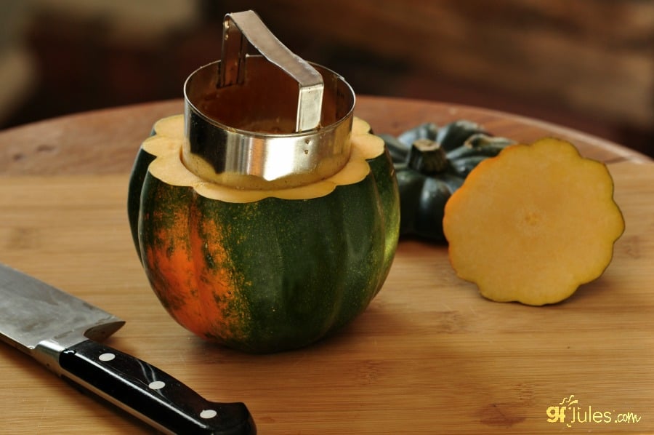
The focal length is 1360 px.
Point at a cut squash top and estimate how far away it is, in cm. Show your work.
Location: (253, 185)
Endpoints: (151, 163), (369, 169)
Size in pixels = sqrt((369 - 151)^2 + (169 - 163)^2) = 218 px
Physical size: about 9.3 cm
Depth = focal length * physical size / size in pixels = 1360 * 9.3 / 218 = 58.0 cm
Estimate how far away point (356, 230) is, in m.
0.573
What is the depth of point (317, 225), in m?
0.562
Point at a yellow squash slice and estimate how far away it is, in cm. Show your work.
Location: (533, 222)
Endpoints: (450, 259), (612, 189)
Size in pixels = sqrt((612 - 450)^2 + (259 - 189)^2) = 176 px
Physical size: about 8.3 cm
Depth = focal length * physical size / size in pixels = 1360 * 8.3 / 176 = 64.1 cm
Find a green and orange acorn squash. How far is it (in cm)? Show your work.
Location: (263, 244)
Endpoints: (132, 235), (394, 250)
Size in pixels = sqrt((394 - 132)^2 + (250 - 235)^2) = 262 px
Physical size: about 11.0 cm
Depth = focal length * physical size / size in pixels = 1360 * 11.0 / 262 = 57.1 cm
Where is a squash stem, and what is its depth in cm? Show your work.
Location: (427, 157)
Endpoints: (409, 150), (448, 164)
Size in pixels = sqrt((448 - 409)^2 + (164 - 150)^2) = 41 px
Physical size: about 2.2 cm
Depth = focal length * physical size / size in pixels = 1360 * 2.2 / 41 = 73.0 cm
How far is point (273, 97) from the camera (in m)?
0.626
